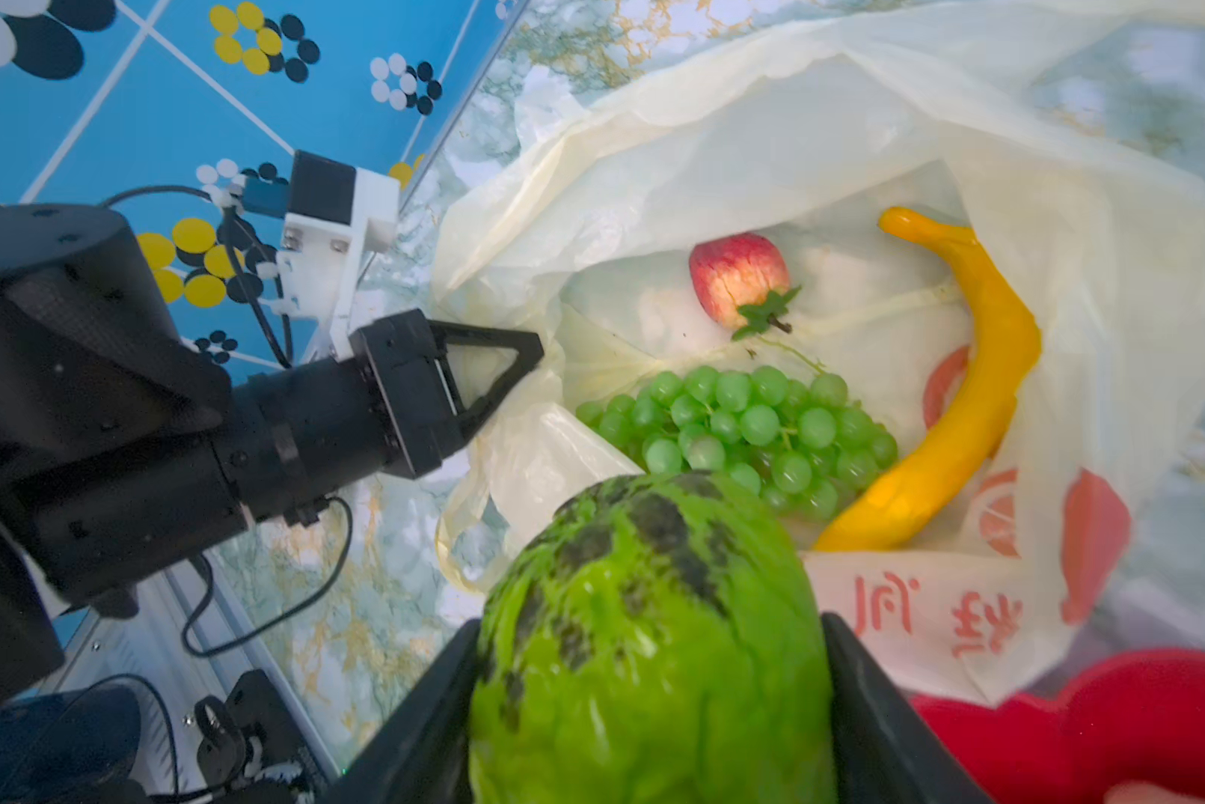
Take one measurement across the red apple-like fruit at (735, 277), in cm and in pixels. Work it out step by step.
Physical size ≈ 5.0 cm
Edges: (697, 296), (781, 256)
Size in pixels = √((781 - 697)² + (296 - 256)²) = 93 px
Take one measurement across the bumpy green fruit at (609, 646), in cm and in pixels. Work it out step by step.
Physical size ≈ 5.1 cm
Edges: (478, 646), (825, 646)
Size in pixels = 825 - 478 = 347 px
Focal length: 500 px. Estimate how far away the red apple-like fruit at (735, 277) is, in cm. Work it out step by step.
Depth = focal length · physical size / size in pixels = 500 · 5.0 / 93 = 26.9 cm
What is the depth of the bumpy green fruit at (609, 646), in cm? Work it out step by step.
Depth = focal length · physical size / size in pixels = 500 · 5.1 / 347 = 7.3 cm
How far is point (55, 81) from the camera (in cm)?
33.6
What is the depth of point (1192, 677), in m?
0.167
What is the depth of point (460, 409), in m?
0.253
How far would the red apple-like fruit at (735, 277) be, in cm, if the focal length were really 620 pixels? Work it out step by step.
Depth = focal length · physical size / size in pixels = 620 · 5.0 / 93 = 33.3 cm
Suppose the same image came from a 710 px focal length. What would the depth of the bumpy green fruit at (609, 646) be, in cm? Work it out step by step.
Depth = focal length · physical size / size in pixels = 710 · 5.1 / 347 = 10.4 cm
